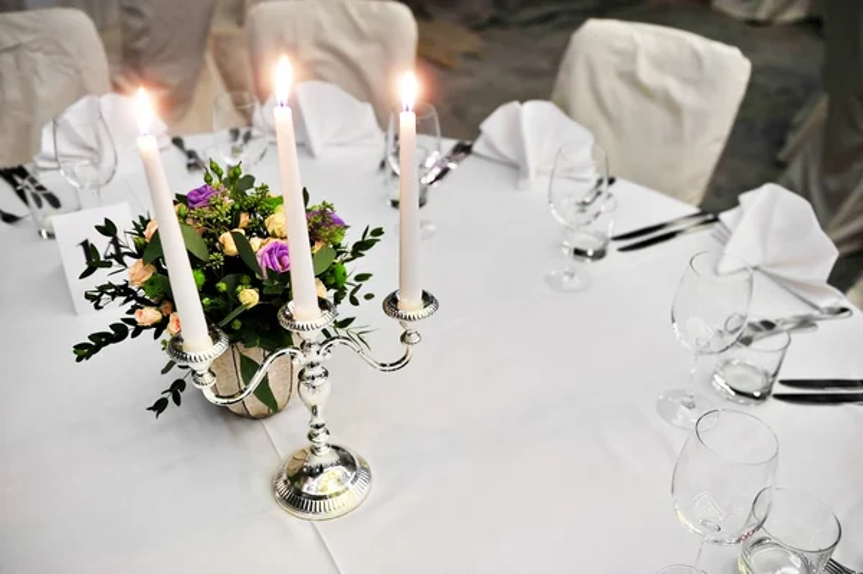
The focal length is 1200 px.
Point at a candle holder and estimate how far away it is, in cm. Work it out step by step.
Location: (318, 461)
Edges: (315, 518), (321, 299)
Apparent size = √((321 - 315)² + (518 - 299)²) = 219 px
Real size ≈ 24.7 cm
Distance from the camera = focal length · real size / apparent size = 1200 · 24.7 / 219 = 135.3 cm
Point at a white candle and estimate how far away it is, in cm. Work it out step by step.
Location: (294, 205)
Edges: (282, 58), (308, 320)
Apparent size = √((308 - 282)² + (320 - 58)²) = 263 px
Real size ≈ 25.0 cm
Distance from the camera = focal length · real size / apparent size = 1200 · 25.0 / 263 = 114.1 cm
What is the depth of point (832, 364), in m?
1.576
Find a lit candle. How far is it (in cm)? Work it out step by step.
Location: (170, 235)
Edges: (138, 91), (199, 350)
Apparent size = √((199 - 138)² + (350 - 91)²) = 266 px
Real size ≈ 24.8 cm
Distance from the camera = focal length · real size / apparent size = 1200 · 24.8 / 266 = 111.9 cm
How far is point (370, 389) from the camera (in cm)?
152.7
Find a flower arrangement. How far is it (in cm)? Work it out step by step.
Location: (223, 271)
Edges: (88, 297), (381, 233)
Apparent size = √((381 - 88)² + (297 - 233)²) = 300 px
Real size ≈ 33.2 cm
Distance from the camera = focal length · real size / apparent size = 1200 · 33.2 / 300 = 132.8 cm
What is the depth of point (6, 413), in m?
1.469
